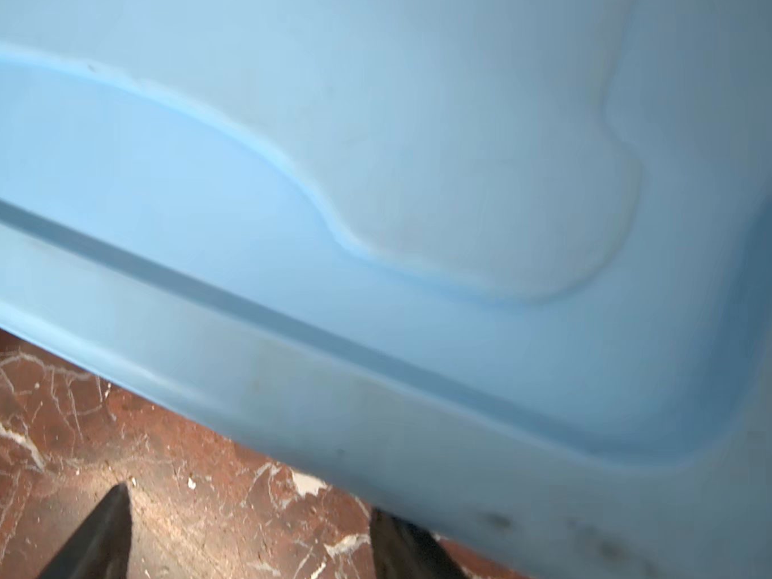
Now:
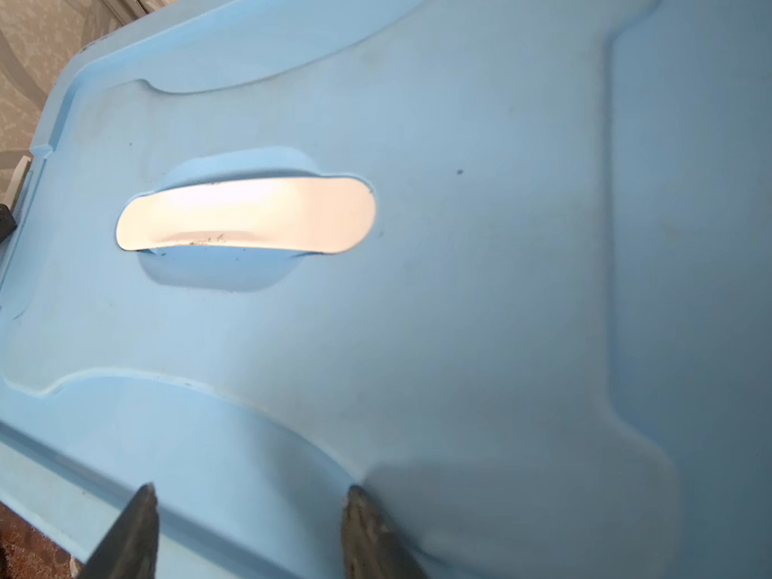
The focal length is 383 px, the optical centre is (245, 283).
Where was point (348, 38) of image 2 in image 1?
out of view
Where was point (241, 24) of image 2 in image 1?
out of view
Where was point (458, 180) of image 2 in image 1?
out of view
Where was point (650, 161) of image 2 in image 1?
out of view
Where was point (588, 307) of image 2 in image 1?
out of view
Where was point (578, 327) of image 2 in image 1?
out of view
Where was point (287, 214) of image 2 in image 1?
out of view
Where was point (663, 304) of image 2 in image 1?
out of view
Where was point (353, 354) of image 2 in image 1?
out of view
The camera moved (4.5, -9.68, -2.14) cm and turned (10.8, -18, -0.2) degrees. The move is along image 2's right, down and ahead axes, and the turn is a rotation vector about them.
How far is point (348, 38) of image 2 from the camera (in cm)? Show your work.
In image 1: out of view, so can't triangulate
Depth ~ 13.6 cm
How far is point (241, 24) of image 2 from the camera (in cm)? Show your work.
In image 1: out of view, so can't triangulate
Depth ~ 17.1 cm
